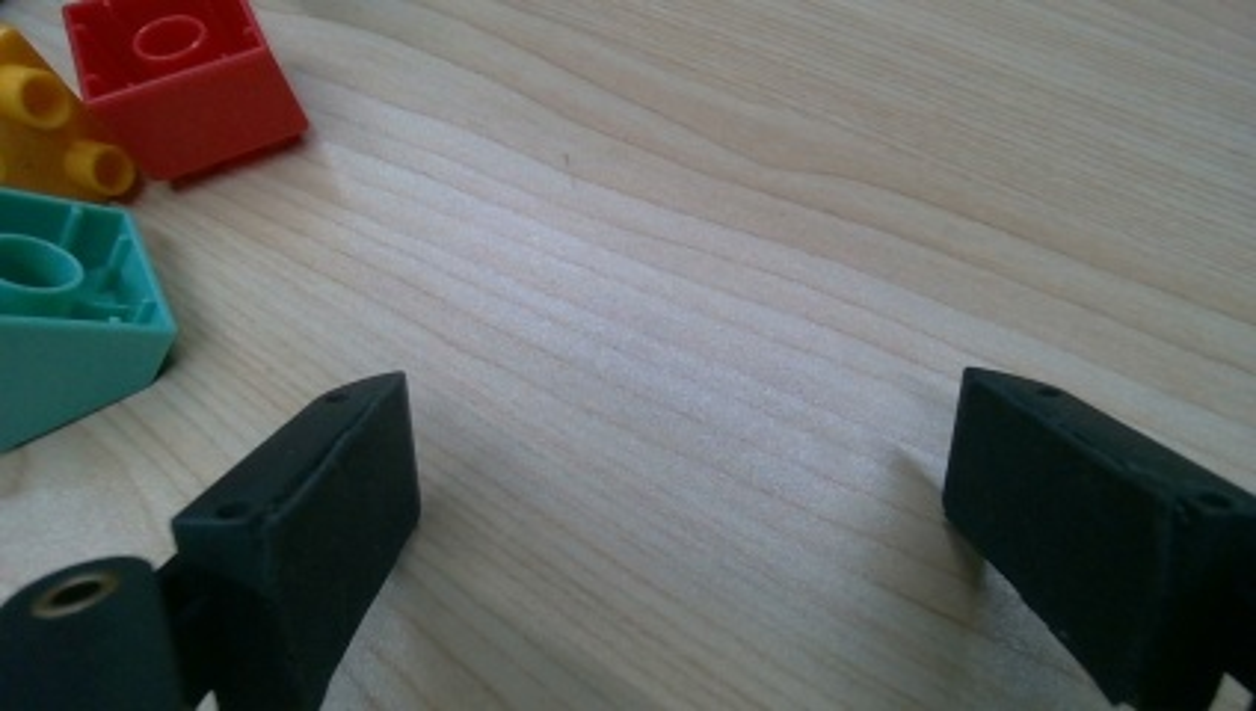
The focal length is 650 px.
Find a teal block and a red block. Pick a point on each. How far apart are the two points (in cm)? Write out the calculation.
Teal block: pixel (93, 374), depth: about 10.2 cm
Red block: pixel (185, 87), depth: about 11.6 cm
Offset in the image plane: about 5.2 cm
Depth offset = 11.6 - 10.2 = 1.4 cm
Distance = sqrt(offset in the image plane^2 + depth offset^2) = sqrt(5.2^2 + 1.4^2) = 5.4 cm
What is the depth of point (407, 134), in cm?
13.9
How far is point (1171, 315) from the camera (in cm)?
11.7
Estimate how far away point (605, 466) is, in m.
0.10
